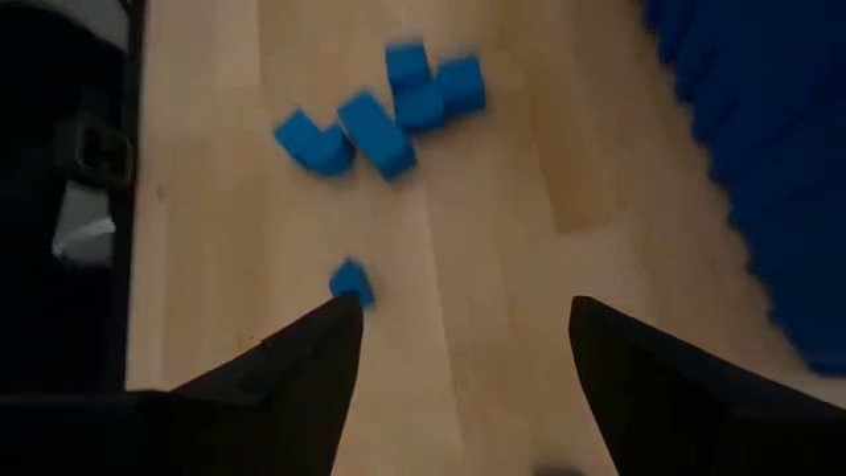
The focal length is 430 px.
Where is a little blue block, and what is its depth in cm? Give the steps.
Position in the image: (348, 283)
Opposite edges: (334, 273), (370, 288)
Span in the image = sqrt((370 - 334)^2 + (288 - 273)^2) = 39 px
Real span ≈ 2.7 cm
Depth = focal length * real span / span in the image = 430 * 2.7 / 39 = 29.8 cm
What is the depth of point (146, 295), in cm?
33.3
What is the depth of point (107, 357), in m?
0.320
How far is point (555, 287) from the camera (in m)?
0.279
